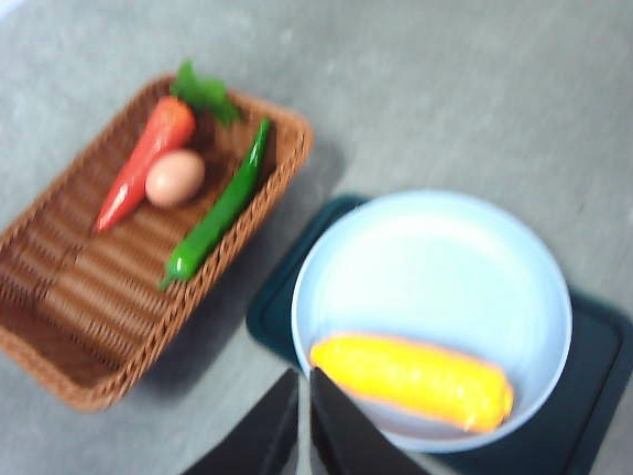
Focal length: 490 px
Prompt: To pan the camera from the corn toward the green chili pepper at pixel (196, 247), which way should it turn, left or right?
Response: left

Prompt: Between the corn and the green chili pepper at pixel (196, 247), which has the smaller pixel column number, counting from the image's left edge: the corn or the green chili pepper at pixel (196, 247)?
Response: the green chili pepper

